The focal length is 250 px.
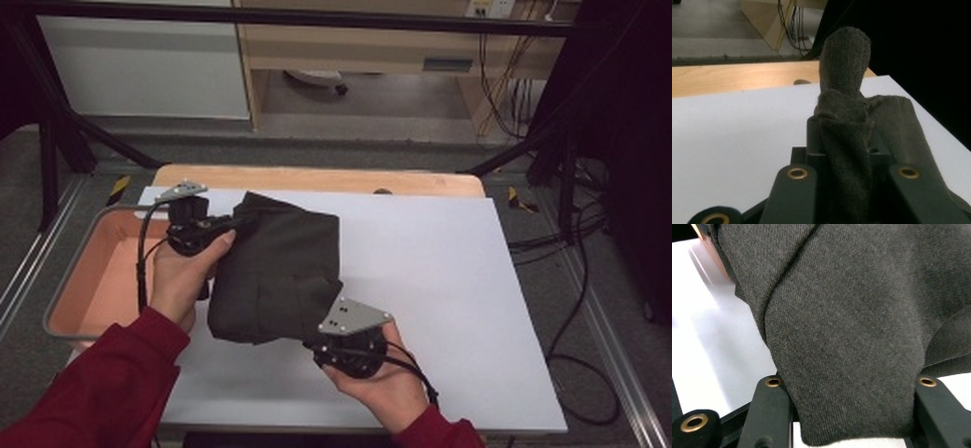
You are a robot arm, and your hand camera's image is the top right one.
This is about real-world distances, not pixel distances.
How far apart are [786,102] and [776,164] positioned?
13.1 cm

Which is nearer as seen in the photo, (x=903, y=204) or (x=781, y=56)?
(x=903, y=204)

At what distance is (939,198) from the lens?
0.064 m

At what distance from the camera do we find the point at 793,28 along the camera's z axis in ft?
5.777

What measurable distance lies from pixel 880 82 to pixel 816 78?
161 mm

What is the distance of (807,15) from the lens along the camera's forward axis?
2.181m

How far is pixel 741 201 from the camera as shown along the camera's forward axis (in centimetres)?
26.6

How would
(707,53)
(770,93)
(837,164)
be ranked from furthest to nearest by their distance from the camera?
1. (707,53)
2. (770,93)
3. (837,164)

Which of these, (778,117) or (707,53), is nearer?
(778,117)

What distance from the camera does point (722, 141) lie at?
0.313m

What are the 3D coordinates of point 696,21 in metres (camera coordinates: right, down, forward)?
(-0.830, -0.603, 1.643)

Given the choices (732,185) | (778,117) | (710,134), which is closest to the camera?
(732,185)

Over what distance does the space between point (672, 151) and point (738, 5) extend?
82.56 inches

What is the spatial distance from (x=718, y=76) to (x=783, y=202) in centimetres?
41.3

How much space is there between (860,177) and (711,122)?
0.293 m

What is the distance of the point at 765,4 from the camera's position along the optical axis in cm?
159.0

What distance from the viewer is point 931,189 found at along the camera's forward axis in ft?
0.222

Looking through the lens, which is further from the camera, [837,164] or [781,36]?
[781,36]

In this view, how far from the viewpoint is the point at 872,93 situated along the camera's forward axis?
0.549 meters

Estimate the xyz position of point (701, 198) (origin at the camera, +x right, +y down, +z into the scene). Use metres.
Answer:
(-0.125, 0.089, 0.252)

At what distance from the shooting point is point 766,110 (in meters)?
0.385

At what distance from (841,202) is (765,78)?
0.423 metres

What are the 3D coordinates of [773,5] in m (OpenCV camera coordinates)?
(-0.307, -0.675, 1.588)
